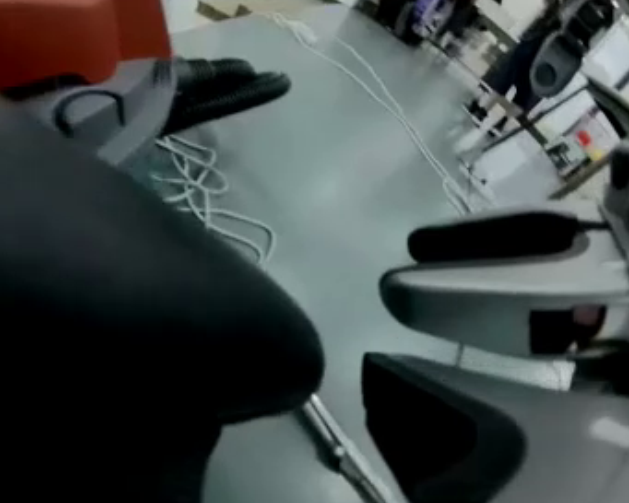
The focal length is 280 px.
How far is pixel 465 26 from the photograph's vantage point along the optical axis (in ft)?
8.384

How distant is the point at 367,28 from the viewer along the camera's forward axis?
6.812 ft

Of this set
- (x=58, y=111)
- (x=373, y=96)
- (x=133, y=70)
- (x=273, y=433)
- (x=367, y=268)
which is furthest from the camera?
(x=373, y=96)

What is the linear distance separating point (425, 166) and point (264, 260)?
2.628ft

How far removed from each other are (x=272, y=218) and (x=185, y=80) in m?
0.337

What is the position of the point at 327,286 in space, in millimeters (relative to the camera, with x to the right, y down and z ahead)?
(26, 69, 550)

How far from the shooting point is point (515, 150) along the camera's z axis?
2159 mm

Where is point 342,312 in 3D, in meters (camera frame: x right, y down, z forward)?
(0.054, 0.118, 0.540)

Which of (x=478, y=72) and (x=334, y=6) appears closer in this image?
(x=334, y=6)

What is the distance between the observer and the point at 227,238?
49.5 cm

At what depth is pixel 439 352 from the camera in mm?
610

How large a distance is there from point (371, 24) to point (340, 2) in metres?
0.631

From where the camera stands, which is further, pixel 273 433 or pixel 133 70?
pixel 273 433

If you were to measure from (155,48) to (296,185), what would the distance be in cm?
50.6

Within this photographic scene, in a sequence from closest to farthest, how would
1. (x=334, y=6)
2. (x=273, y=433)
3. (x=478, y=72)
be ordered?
1. (x=273, y=433)
2. (x=334, y=6)
3. (x=478, y=72)

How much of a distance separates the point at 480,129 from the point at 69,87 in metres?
2.334

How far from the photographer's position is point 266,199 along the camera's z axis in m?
0.578

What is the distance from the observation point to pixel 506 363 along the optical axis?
690 mm

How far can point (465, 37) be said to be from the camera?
2.683m

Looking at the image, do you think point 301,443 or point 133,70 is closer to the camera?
point 133,70

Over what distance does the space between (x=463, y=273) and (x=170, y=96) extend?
0.202m

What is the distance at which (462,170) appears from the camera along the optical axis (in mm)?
1180

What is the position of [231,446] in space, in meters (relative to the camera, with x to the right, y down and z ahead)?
(-0.112, 0.285, 0.352)
